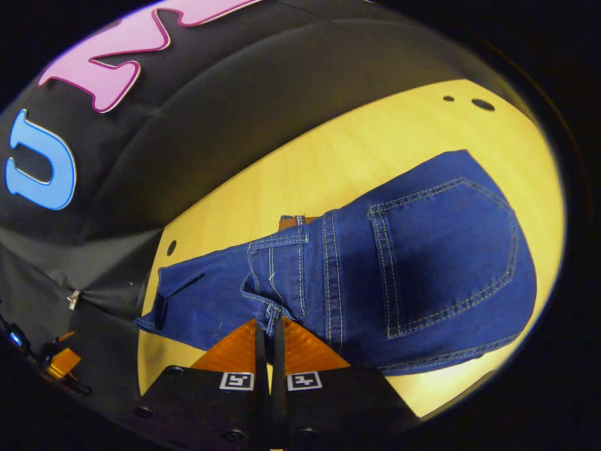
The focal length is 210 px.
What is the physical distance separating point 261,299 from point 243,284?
0.034 m

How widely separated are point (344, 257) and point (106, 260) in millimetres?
640

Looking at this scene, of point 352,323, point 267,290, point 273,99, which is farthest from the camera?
point 273,99

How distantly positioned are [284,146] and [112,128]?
11.97 inches

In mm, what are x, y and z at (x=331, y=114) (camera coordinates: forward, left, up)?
(288, -61, 209)

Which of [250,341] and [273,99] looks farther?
[273,99]

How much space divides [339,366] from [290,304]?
79 mm

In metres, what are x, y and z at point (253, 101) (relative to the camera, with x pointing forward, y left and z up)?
(0.232, 0.058, 0.204)

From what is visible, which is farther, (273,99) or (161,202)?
(161,202)

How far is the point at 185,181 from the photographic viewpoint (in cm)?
33.8

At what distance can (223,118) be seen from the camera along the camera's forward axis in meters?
0.243

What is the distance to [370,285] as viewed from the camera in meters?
0.121

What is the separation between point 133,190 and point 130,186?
0.012 metres

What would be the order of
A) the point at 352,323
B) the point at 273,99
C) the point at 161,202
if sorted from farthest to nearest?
the point at 161,202 → the point at 273,99 → the point at 352,323

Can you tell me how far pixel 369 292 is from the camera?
4.66 inches

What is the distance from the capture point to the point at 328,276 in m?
0.138

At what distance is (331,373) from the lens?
6.4 cm

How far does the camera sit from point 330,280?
5.32 inches

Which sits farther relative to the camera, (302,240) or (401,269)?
(302,240)

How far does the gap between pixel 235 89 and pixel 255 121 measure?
69mm

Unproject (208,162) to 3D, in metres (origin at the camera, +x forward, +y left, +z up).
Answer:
(0.316, 0.160, 0.131)

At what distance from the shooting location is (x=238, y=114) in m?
0.245

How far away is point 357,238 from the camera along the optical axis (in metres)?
0.141
